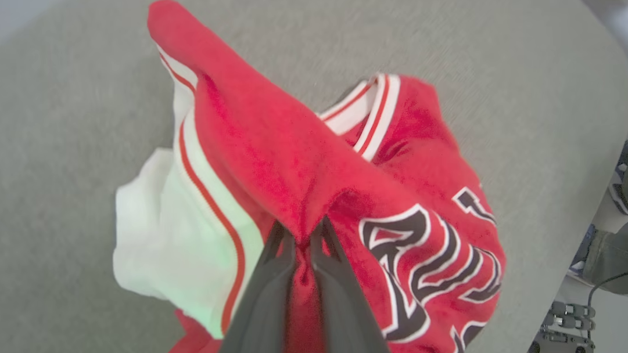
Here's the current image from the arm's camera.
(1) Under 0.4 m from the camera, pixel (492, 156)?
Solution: Yes.
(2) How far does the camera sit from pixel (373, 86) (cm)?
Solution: Approximately 23.4 cm.
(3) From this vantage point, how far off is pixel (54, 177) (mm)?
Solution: About 179 mm.
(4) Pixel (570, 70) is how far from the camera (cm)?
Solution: It's roughly 32.8 cm from the lens.
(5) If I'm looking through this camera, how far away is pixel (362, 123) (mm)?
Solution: Somewhere near 223 mm.
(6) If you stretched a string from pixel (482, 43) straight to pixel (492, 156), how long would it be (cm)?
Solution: 12.9 cm
